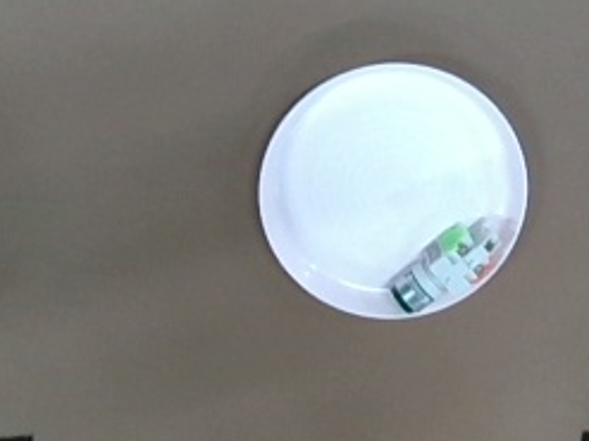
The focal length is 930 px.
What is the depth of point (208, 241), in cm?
65.4
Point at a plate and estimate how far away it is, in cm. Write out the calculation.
Location: (394, 153)
Opposite edges: (261, 190), (525, 190)
Size in pixels = 525 − 261 = 264 px
Actual size ≈ 18.3 cm
Depth = focal length × actual size / size in pixels = 930 × 18.3 / 264 = 64.5 cm
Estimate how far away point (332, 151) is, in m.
0.635
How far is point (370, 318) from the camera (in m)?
0.674
